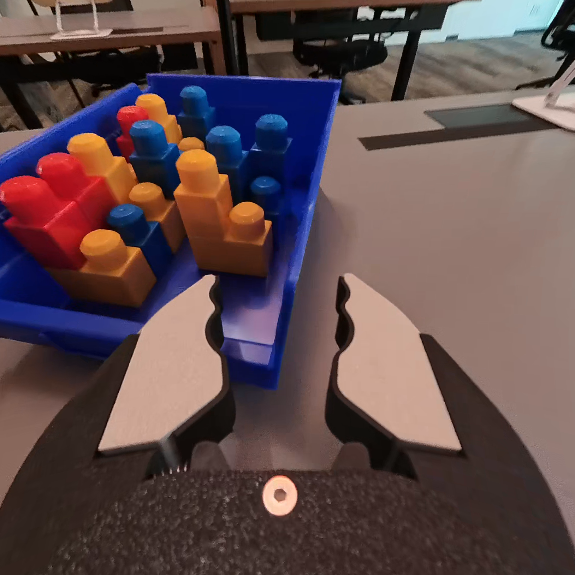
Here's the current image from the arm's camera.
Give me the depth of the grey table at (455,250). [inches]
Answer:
11.4in.
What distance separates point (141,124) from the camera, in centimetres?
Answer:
23.1cm.
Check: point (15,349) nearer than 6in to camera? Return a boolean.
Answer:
False
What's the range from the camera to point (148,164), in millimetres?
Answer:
241mm.
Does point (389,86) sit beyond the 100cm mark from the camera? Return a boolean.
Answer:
True
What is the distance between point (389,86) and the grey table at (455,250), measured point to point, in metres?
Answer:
3.355m.
